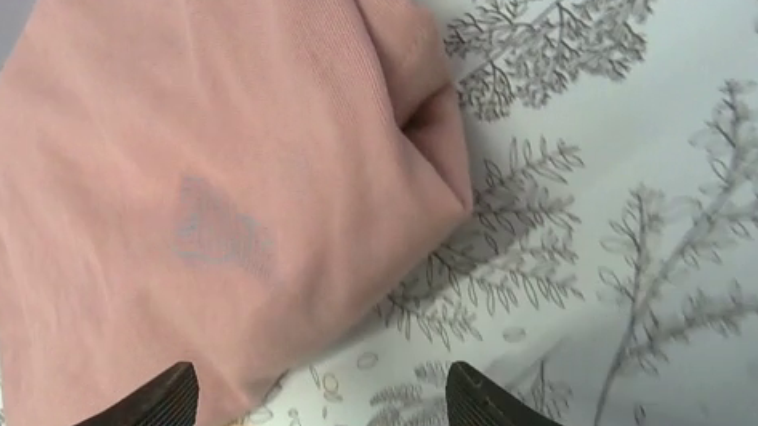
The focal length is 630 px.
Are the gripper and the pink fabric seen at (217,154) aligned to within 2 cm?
nope
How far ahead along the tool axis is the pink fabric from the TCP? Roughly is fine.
Counting only the direction the gripper points, the pink fabric is ahead of the jaw tips by 7 cm.
